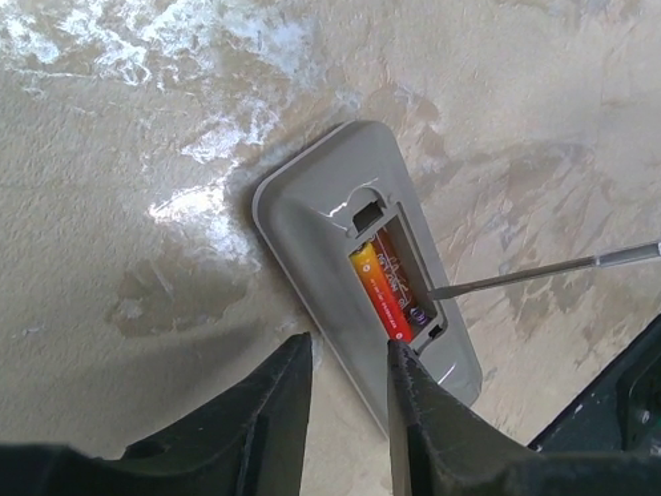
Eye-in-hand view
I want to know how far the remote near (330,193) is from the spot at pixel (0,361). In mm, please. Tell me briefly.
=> About 89 mm.
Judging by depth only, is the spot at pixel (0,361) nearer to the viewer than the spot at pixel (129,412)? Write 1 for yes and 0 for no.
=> 1
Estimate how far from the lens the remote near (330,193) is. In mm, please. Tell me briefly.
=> 145 mm or so.
